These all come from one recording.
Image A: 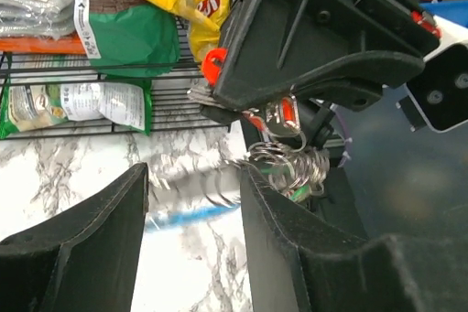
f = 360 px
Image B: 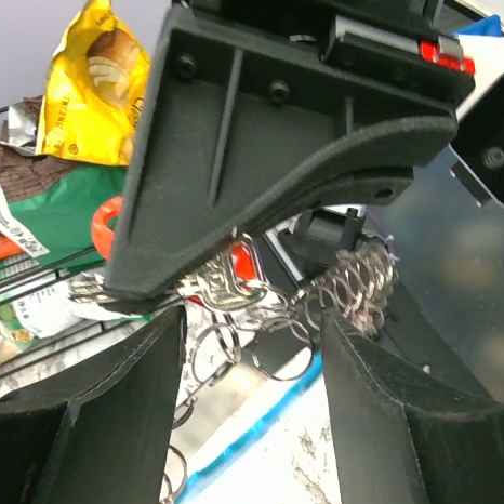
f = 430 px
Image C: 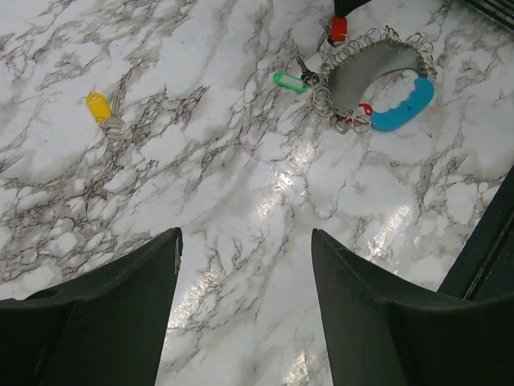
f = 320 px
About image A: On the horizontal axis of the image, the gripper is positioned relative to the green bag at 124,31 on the right.
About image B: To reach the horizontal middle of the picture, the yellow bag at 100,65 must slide right.
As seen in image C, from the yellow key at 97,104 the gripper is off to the right.
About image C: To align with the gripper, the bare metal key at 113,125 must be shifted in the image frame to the right.
